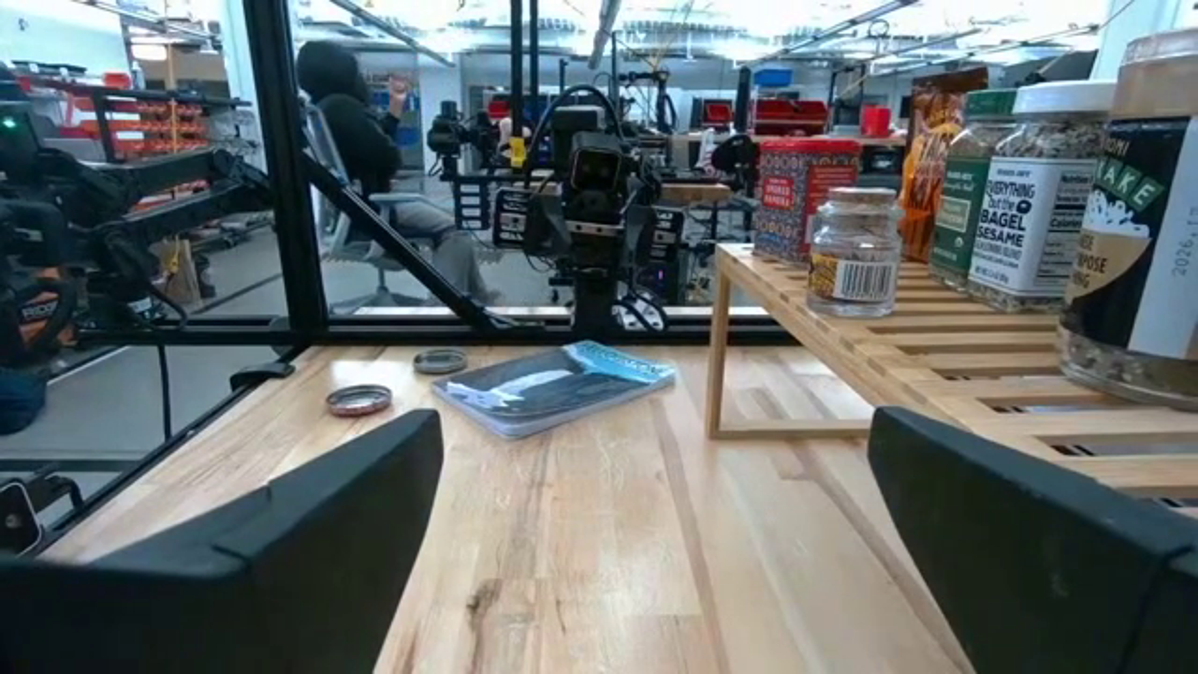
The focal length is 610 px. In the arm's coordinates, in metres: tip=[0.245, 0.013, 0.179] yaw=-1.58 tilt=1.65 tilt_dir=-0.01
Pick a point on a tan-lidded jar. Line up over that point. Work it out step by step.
Tan-lidded jar: at (1129, 319)
Spot straight below the gripper: below the picture
Error right in the picture ≈ 0.157 m
Error up in the picture ≈ 0.086 m
Picture right, in the arm's axes = (cos(yaw), sin(yaw)) = (cos(-1.58), sin(-1.58)) = (-0.009, -1.000)
Picture up, in the arm's axes = (-sin(yaw), cos(yaw)) = (1.000, -0.009)
Move = error right × picture right + error up × picture up = 0.157 × (-0.009, -1.000) + 0.086 × (1.000, -0.009) = (0.085, -0.158) m
Goal = tip + move = (0.245, 0.013) + (0.085, -0.158) = (0.330, -0.145) m
Length of the move = √(0.085² + (-0.158)²) = 0.179 m
Lined up to begin with (within 0.02 m)? 0.179 ≥ 0.02, so no
